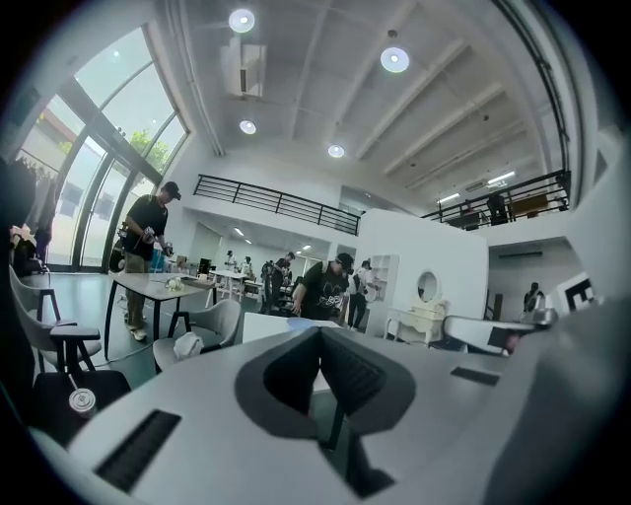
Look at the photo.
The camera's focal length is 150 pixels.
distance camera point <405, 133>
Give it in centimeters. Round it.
The depth of point <405, 133> is 389 centimeters.

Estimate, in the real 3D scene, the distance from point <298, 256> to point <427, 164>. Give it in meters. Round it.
From point <298, 256> to point <427, 164> it is 7.72 meters.

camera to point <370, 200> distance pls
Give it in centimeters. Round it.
Point <370, 200> lies at roughly 651 centimeters from the camera.

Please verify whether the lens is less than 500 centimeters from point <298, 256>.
no

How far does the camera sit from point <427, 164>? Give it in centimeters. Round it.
Seen from the camera, point <427, 164> lies at a depth of 469 centimeters.

